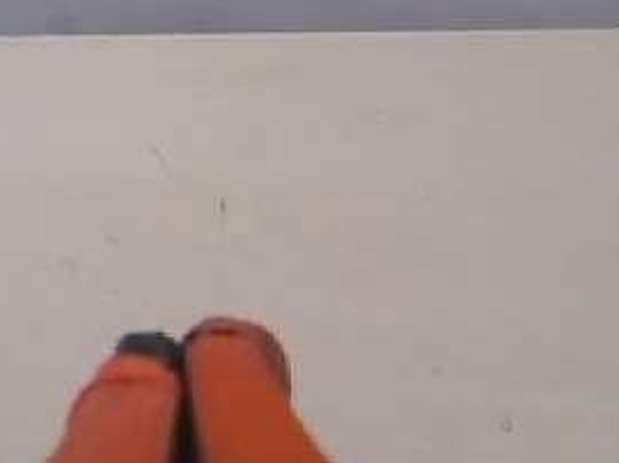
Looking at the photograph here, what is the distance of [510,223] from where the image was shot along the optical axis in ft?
1.801

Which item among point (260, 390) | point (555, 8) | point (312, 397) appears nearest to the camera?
point (260, 390)

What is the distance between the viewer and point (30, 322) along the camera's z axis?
502mm

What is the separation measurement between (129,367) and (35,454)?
0.356m

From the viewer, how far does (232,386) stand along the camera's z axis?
0.340 feet

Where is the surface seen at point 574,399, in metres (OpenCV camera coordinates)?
(0.101, 0.064, 0.463)

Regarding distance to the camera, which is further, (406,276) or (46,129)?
(46,129)

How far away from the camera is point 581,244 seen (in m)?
0.537

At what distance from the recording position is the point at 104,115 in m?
0.638

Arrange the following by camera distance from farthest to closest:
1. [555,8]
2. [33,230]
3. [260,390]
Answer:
1. [555,8]
2. [33,230]
3. [260,390]

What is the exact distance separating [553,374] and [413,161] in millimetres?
156

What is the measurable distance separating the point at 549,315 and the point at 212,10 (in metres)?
0.407

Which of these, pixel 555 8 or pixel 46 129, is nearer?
pixel 46 129

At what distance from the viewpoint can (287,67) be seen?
0.672m

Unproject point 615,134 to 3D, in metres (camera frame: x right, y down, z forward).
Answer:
(0.158, -0.052, 0.606)

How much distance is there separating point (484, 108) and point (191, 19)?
10.97 inches

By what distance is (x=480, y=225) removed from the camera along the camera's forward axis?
0.550m

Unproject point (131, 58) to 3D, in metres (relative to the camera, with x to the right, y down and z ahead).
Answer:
(-0.110, -0.107, 0.689)

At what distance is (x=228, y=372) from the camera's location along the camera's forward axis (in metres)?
0.106

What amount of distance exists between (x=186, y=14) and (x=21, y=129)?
0.226 meters

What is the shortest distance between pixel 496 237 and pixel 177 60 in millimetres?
243

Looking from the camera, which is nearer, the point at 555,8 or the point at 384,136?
the point at 384,136

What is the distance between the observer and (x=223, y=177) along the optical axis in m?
0.586
